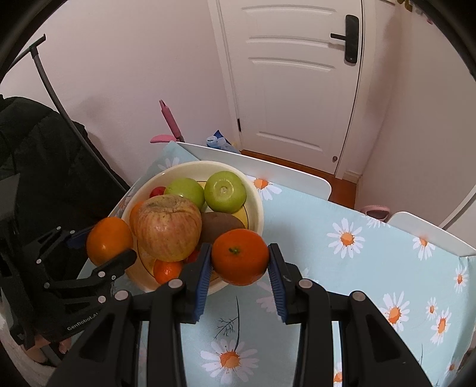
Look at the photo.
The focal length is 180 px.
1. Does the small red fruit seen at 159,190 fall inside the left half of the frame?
yes
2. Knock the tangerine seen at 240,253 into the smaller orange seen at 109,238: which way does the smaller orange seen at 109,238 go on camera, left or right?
left
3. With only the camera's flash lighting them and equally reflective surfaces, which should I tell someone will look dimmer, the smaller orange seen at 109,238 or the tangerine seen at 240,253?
the smaller orange
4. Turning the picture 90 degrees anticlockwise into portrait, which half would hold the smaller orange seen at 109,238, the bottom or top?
bottom
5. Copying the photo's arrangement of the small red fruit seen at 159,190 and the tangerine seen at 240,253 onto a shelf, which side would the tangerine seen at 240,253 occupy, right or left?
right
